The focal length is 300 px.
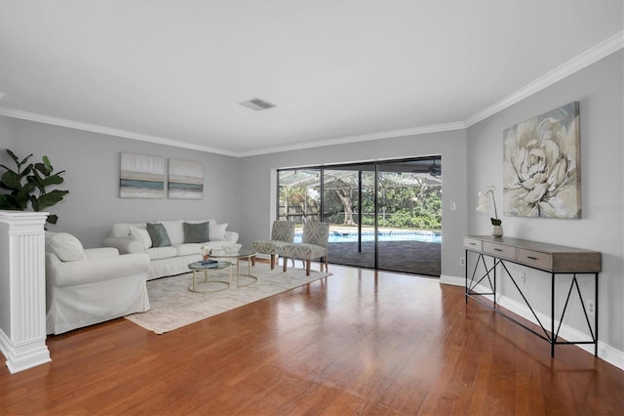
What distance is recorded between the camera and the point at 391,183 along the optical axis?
19.2ft

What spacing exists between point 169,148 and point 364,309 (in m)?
4.94

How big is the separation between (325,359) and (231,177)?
5760 millimetres

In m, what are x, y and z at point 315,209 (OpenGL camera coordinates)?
(0.08, -0.03, -6.72)

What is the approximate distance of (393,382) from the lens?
2.12 m

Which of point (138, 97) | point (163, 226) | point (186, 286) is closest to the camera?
point (138, 97)

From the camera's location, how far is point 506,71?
118 inches

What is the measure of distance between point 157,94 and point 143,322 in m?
2.58

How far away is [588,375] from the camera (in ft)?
7.38

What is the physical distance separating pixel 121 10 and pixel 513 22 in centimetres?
275

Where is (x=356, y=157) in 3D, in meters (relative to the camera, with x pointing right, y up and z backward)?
(0.85, 0.96, -5.85)

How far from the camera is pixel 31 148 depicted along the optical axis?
4.44 m

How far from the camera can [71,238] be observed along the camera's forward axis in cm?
305

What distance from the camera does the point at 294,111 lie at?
14.0ft

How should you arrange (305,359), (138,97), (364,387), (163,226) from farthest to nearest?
(163,226) > (138,97) > (305,359) > (364,387)

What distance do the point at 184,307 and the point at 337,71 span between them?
314 centimetres

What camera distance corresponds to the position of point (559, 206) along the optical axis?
2920 mm

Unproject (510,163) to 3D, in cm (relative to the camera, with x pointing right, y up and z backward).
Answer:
(235, 53, -361)

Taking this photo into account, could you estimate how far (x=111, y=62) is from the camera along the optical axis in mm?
2826

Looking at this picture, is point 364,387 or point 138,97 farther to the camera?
point 138,97

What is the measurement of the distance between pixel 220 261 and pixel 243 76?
3.03 metres

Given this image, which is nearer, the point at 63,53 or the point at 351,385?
the point at 351,385
